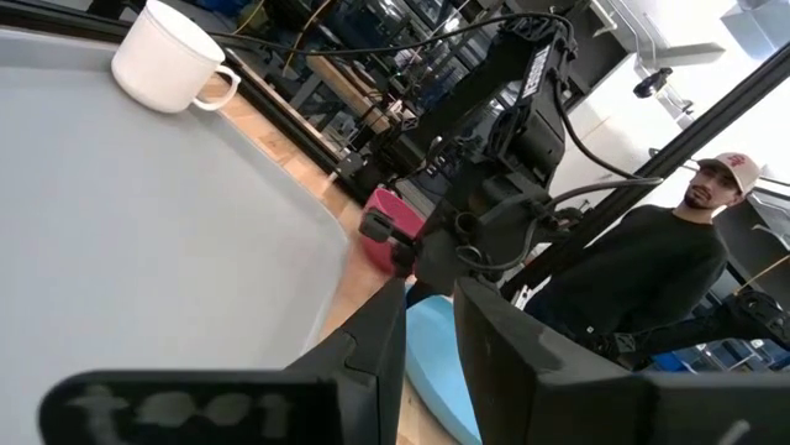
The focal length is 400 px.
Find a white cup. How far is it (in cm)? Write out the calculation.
Pixel: (168, 57)
Edge pixels: (152, 108), (202, 30)
Apparent size = sqrt((202 - 152)^2 + (108 - 30)^2) = 93 px
Real size: about 10.6 cm
Distance = focal length * real size / apparent size = 400 * 10.6 / 93 = 45.6 cm
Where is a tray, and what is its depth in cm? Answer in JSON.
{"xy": [174, 249], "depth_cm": 34.4}
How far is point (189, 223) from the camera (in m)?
0.38
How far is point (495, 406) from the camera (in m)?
0.07
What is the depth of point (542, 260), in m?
0.81
